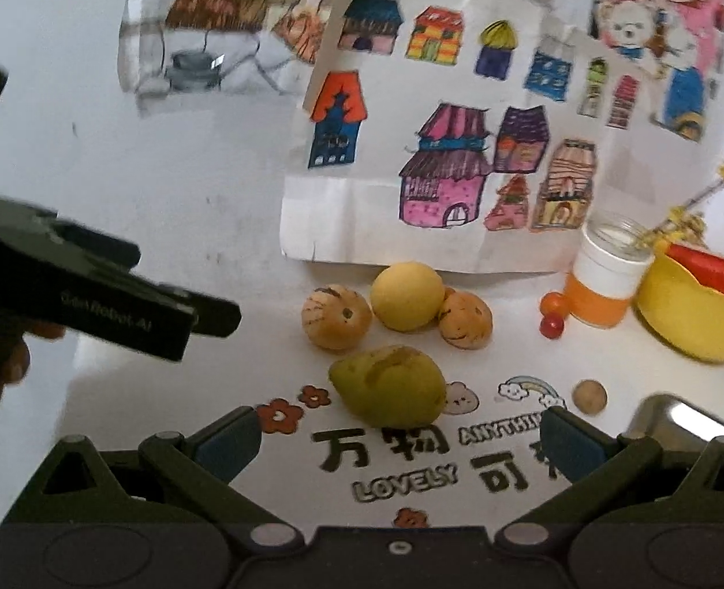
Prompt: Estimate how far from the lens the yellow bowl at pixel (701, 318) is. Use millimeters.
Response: about 352 mm

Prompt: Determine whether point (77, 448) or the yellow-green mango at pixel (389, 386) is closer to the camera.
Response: point (77, 448)

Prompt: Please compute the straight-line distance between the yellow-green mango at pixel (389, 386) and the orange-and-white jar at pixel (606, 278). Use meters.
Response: about 0.281 m

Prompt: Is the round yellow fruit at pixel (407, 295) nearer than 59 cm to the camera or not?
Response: yes

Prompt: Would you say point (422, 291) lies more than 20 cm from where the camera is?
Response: yes

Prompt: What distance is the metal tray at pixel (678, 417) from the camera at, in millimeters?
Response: about 295 mm

